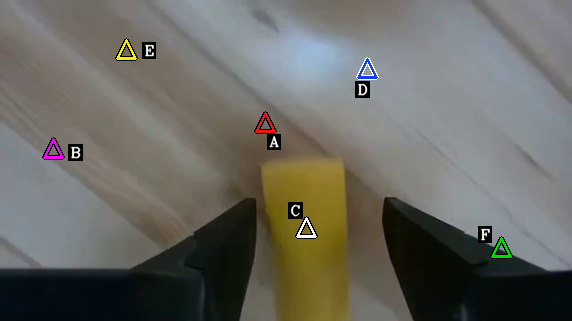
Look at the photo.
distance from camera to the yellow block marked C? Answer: 0.10 m
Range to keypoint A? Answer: 0.12 m
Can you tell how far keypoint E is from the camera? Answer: 0.11 m
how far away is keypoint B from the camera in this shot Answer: 0.12 m
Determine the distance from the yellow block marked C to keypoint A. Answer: 0.05 m
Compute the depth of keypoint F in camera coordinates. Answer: 0.12 m
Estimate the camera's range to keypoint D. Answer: 0.11 m
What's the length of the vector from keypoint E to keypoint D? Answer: 0.10 m
